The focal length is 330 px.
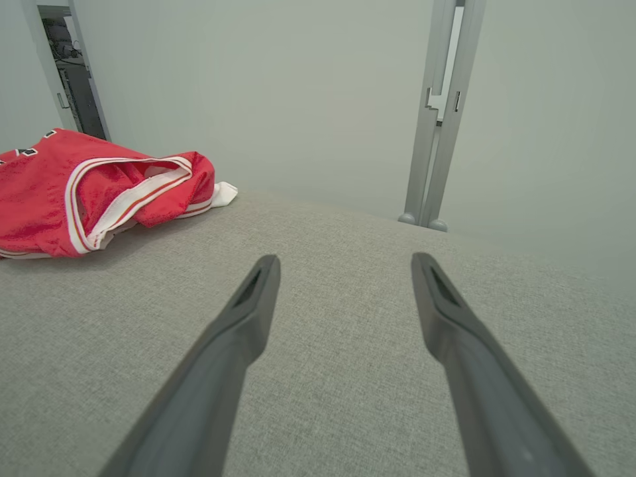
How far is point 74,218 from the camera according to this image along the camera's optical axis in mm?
327

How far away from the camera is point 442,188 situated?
67.8 centimetres

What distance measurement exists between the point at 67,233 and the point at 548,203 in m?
0.73

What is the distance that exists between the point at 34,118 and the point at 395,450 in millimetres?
995

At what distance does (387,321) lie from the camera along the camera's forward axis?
0.27m

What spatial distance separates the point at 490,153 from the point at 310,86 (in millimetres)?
394

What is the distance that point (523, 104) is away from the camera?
0.54 m

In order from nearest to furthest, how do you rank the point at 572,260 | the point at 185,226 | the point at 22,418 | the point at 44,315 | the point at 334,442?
the point at 334,442
the point at 22,418
the point at 44,315
the point at 185,226
the point at 572,260

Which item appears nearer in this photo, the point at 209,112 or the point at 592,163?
the point at 592,163

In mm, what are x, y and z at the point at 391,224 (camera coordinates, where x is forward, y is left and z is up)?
(422, -96, 18)

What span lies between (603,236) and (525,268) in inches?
15.26

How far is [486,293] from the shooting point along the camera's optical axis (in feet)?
0.98

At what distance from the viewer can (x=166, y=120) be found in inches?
36.84

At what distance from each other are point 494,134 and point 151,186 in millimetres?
571

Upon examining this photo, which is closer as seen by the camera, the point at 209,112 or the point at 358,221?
the point at 358,221

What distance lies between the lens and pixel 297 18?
2.129 feet

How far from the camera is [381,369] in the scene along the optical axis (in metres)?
0.23

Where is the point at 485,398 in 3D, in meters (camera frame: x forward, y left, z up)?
(0.062, -0.033, -0.032)

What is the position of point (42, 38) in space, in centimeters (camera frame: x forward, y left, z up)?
(73.5, 62.7, 45.4)

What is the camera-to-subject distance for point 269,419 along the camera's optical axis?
0.657ft

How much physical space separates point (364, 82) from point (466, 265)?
0.46 meters

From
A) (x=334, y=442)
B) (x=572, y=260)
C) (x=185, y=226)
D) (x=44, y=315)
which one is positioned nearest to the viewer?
(x=334, y=442)

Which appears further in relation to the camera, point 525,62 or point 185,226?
point 525,62
